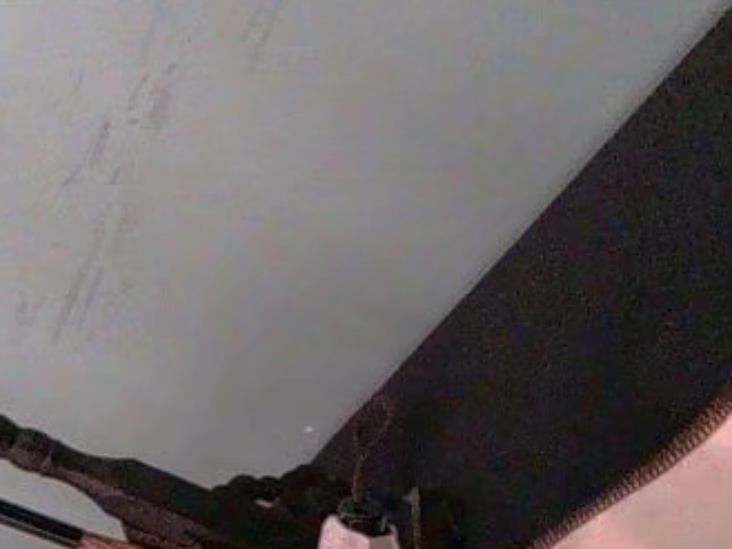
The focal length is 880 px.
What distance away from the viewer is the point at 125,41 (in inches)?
13.55

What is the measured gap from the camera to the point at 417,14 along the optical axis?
0.34 metres

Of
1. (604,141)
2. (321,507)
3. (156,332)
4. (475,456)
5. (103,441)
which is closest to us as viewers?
(321,507)

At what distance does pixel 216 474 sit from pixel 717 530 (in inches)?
13.36

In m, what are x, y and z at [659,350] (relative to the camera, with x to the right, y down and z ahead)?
(0.094, 0.025, 0.286)

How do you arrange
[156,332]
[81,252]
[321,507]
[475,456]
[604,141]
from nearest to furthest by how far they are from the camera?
[321,507] → [475,456] → [604,141] → [81,252] → [156,332]

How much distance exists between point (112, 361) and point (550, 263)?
233 mm

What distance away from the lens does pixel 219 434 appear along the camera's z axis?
1.607ft

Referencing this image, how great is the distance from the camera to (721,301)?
271 millimetres

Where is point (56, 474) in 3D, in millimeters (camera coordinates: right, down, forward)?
(-93, 60, 254)

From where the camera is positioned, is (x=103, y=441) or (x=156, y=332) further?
(x=103, y=441)

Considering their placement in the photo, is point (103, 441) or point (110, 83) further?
point (103, 441)

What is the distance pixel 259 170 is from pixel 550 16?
0.13 meters

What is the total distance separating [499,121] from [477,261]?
73mm

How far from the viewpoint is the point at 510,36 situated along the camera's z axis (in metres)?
0.35

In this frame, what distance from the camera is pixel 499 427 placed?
1.130 feet

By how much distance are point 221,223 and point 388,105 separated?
0.309 feet

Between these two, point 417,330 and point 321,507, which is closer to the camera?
point 321,507

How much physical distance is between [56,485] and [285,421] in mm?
156

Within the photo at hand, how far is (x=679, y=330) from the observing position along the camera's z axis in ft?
0.92

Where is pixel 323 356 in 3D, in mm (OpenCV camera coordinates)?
(-22, 43, 452)

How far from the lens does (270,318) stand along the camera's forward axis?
43.5cm

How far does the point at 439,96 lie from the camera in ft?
1.19
